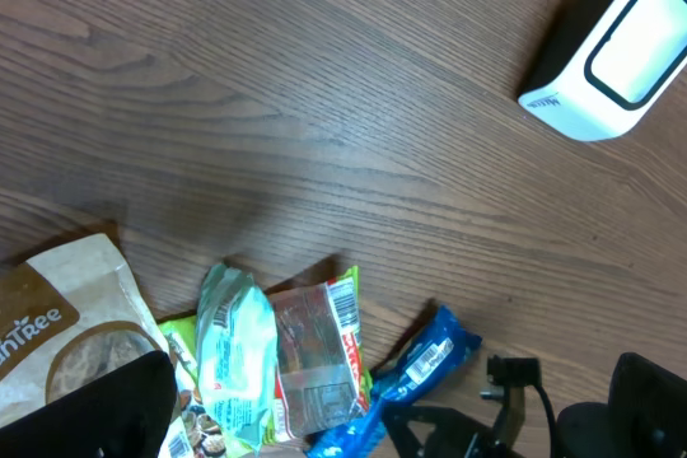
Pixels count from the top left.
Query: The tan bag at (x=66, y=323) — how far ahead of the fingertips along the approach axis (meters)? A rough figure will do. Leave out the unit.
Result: 0.15
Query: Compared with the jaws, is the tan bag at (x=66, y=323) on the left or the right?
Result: left
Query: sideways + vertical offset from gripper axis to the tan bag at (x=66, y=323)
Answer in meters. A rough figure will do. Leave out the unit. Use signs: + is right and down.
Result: (-0.22, 0.11)
